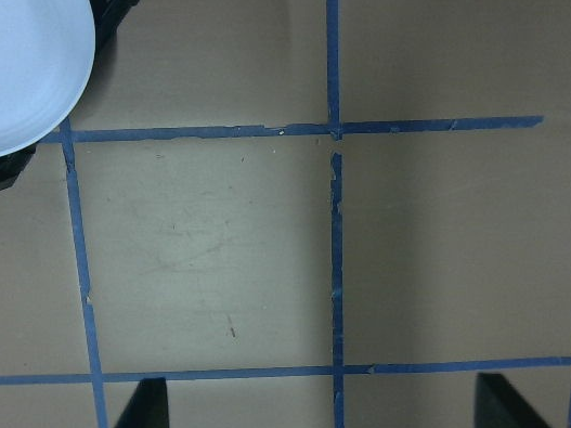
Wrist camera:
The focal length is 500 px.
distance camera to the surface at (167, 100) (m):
0.439
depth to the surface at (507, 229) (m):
0.473
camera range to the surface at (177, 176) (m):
0.455
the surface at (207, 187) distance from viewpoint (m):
0.458
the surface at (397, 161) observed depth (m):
0.456
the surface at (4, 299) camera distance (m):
0.478
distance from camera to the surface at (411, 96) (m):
0.443
